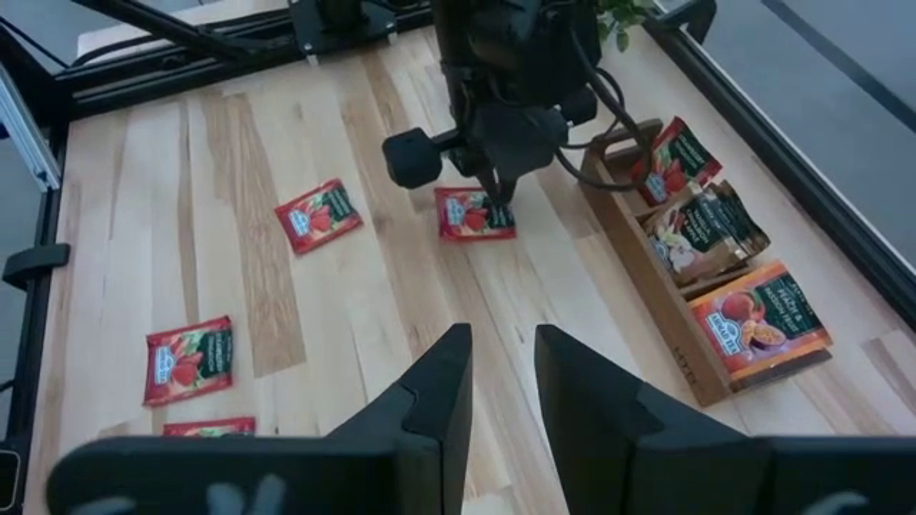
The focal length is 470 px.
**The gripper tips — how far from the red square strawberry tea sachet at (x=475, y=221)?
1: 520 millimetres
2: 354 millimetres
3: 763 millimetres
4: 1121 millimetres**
2

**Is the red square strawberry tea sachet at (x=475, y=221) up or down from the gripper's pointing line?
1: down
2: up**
1

